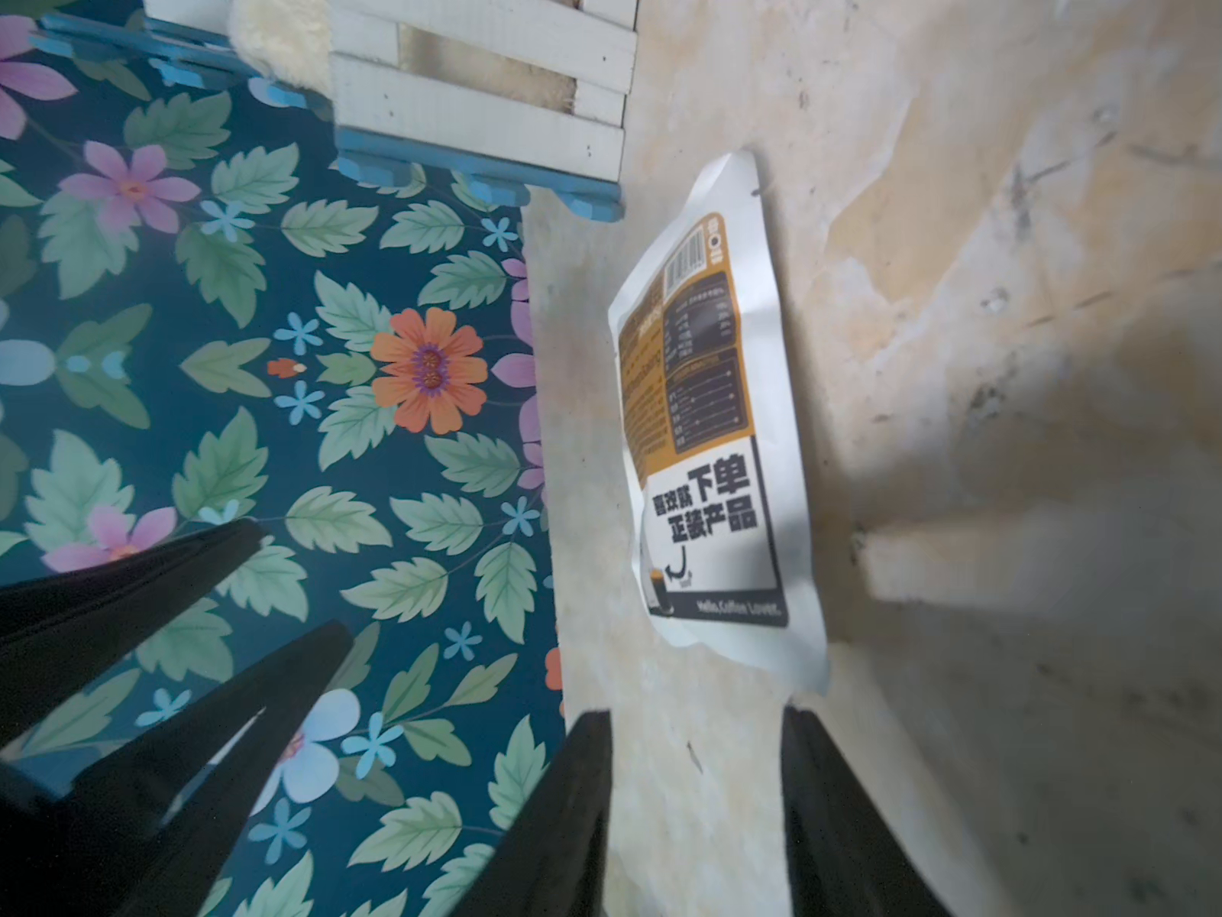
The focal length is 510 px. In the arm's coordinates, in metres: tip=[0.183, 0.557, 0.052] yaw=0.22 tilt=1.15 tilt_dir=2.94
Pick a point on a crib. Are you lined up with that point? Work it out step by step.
Crib: at (409, 119)
Spot straight below the gripper: (851, 689)
Gap right in the picture ≈ -0.129 m
Gap up in the picture ≈ 0.151 m
Picture right, in the arm's axes = (cos(yaw), sin(yaw)) = (cos(0.22), sin(0.22)) = (0.976, 0.218)
Picture up, in the arm's axes = (-sin(yaw), cos(yaw)) = (-0.218, 0.976)
Move = gap right × picture right + gap up × picture up = -0.129 × (0.976, 0.218) + 0.151 × (-0.218, 0.976) = (-0.159, 0.119) m
New position = tip + move = (0.183, 0.557) + (-0.159, 0.119) = (0.024, 0.676) m
Length of the move = √((-0.159)² + 0.119²) = 0.199 m
Lined up (within 0.02 m)? 0.199 ≥ 0.02, so no
